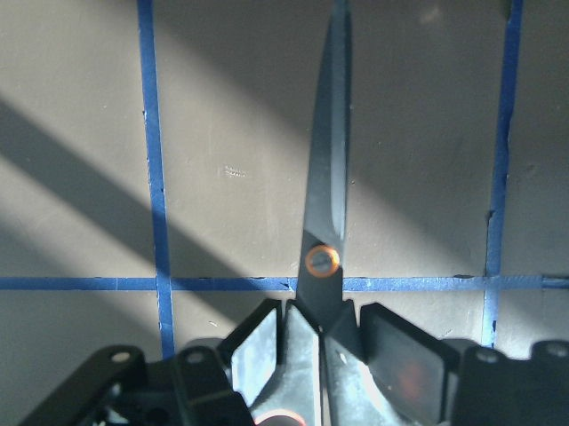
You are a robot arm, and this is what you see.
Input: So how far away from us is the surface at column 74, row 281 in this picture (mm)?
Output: about 306 millimetres
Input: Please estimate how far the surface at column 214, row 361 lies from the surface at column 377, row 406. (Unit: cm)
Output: about 5.1 centimetres
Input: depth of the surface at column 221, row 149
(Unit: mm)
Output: about 285 millimetres
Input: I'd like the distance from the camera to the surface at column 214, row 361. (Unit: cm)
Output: about 10.0 centimetres
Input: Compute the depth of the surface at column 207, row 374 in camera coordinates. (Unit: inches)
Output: about 3.7 inches
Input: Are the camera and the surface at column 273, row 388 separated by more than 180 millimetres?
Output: no
